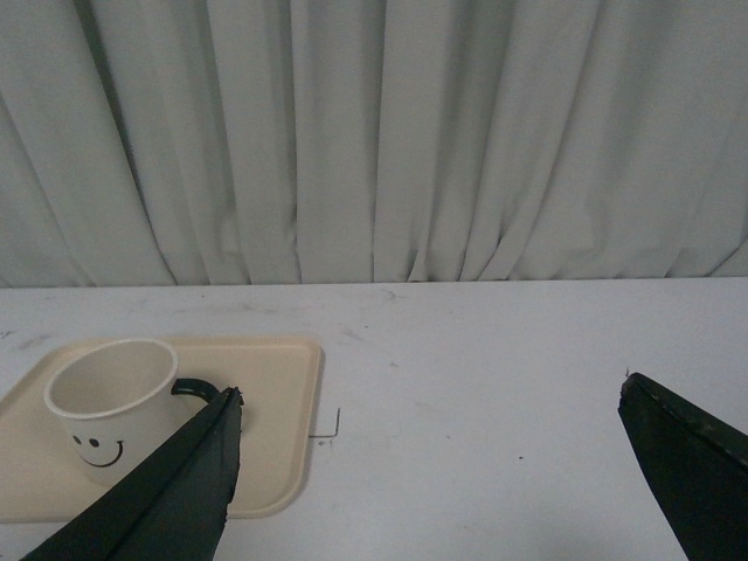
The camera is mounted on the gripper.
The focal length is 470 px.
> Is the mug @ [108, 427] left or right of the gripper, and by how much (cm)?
left by 19.9
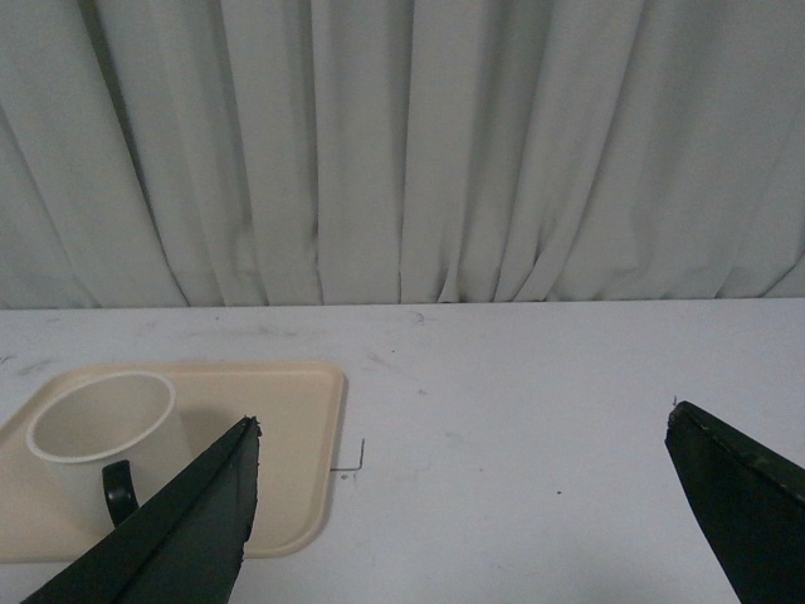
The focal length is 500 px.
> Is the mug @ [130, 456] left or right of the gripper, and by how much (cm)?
left by 19.0
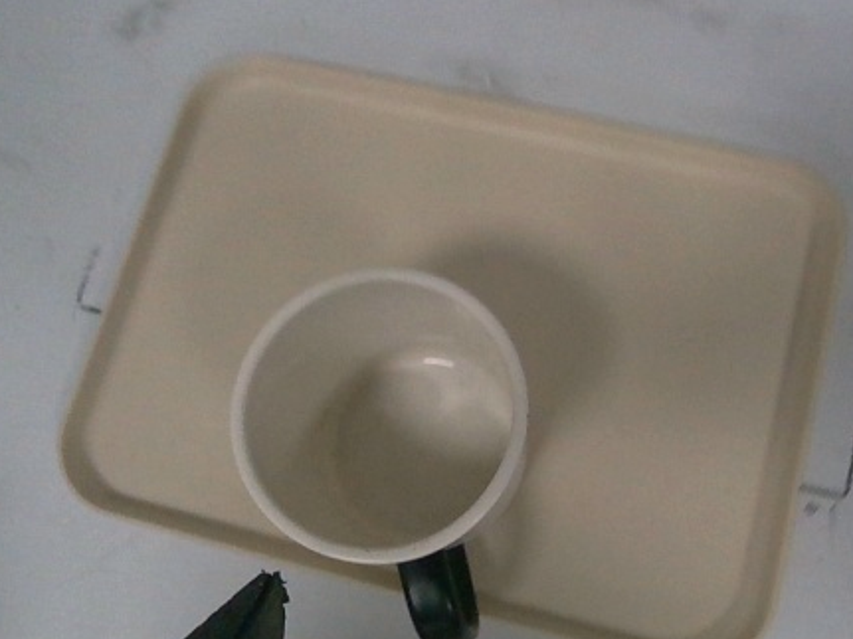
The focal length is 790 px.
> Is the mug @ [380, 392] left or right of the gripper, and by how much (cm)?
left by 6.4
